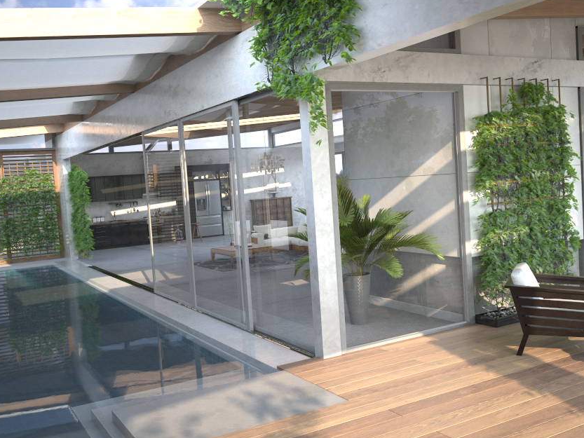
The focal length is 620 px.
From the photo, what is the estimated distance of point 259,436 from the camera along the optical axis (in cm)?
424

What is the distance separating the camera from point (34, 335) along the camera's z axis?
321 inches

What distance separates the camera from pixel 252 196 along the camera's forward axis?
7196 millimetres

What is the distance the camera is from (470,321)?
22.9ft

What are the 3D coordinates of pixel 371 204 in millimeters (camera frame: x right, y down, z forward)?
(806, -142, 6306)

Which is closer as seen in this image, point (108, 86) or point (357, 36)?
point (357, 36)

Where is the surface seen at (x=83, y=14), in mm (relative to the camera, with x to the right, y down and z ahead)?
(-2047, -2006, 6025)

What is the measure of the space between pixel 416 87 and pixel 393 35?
6.20ft

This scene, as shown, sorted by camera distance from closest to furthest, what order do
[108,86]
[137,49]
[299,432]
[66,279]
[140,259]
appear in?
[299,432] < [137,49] < [108,86] < [66,279] < [140,259]

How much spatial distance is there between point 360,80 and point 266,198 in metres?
1.68

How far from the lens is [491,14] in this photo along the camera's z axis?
159 inches

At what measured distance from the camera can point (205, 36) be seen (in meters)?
7.48

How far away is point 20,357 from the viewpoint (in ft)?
23.2

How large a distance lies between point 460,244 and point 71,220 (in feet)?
41.4

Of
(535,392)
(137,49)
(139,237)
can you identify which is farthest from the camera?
(139,237)

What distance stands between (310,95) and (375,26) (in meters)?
0.81

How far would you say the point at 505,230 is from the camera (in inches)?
277

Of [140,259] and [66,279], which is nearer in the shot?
[66,279]

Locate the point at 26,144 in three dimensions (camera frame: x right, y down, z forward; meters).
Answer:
(-7.38, -2.06, 17.04)

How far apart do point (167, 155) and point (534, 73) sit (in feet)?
17.0

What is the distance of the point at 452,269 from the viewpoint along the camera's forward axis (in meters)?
6.88

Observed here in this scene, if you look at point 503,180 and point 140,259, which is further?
point 140,259

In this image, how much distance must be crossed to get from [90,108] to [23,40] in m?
6.77
